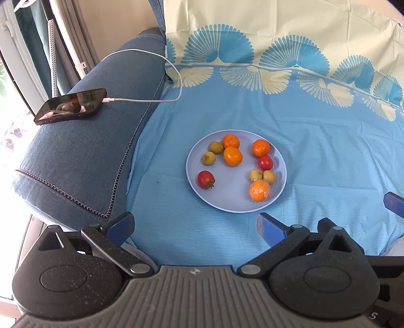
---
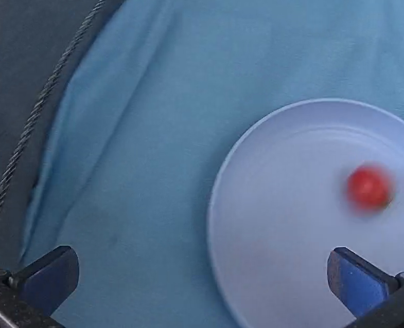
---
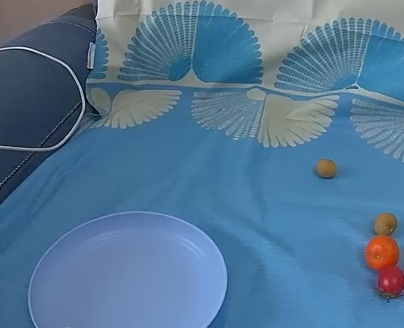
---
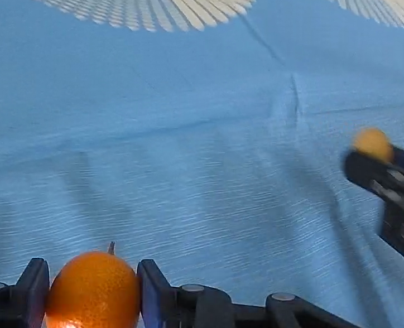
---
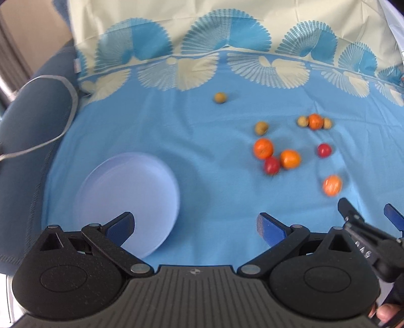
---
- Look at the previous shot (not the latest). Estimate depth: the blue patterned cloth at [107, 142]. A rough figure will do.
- 27cm
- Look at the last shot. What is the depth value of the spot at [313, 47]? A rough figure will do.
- 42cm
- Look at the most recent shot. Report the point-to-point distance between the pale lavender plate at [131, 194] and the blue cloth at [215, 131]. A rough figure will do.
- 20cm
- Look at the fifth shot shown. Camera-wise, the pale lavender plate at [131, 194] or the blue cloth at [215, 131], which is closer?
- the pale lavender plate
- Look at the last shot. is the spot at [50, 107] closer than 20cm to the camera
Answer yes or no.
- no
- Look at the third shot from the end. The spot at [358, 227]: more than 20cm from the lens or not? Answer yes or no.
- yes
